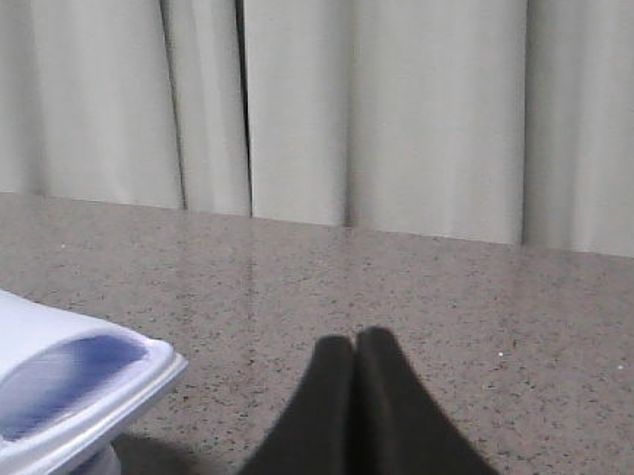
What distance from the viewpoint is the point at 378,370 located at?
0.322 ft

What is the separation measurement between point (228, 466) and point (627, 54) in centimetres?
44.6

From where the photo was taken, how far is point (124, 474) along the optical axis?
35.8 cm

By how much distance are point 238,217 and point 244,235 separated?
53 mm

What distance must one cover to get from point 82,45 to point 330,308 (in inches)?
15.61

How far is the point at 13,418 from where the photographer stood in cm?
26.6

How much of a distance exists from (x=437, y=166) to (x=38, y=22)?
1.439ft

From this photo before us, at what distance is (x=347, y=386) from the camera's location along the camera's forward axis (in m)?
0.095

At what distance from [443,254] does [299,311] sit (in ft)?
0.540

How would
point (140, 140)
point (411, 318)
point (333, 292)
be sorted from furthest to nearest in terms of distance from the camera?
point (140, 140)
point (333, 292)
point (411, 318)

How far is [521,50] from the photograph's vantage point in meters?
0.597

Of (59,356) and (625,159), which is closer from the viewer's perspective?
(59,356)

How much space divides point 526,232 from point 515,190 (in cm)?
4.6

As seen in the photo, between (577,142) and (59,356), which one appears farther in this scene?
(577,142)

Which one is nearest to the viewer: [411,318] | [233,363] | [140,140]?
[233,363]

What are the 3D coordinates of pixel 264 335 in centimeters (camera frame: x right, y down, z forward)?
(-3.5, 6.5, 48.5)

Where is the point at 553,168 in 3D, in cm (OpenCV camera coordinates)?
(21.2, -6.2, 62.7)

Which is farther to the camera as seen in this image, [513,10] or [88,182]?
[88,182]

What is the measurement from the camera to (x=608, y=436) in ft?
1.247

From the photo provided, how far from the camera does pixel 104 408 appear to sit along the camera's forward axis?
255mm

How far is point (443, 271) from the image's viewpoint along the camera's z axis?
58.4cm

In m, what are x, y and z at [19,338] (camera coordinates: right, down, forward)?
(-0.117, 0.039, 0.294)

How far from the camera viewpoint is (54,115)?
772 mm
